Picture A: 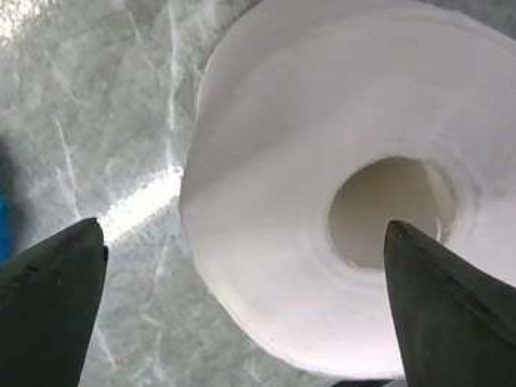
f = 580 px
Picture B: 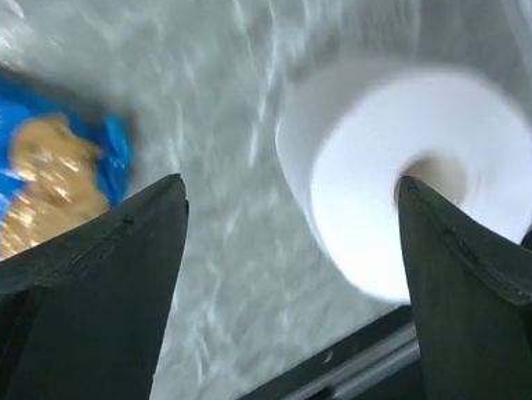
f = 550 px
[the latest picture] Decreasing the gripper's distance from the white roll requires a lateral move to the right.
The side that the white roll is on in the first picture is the right.
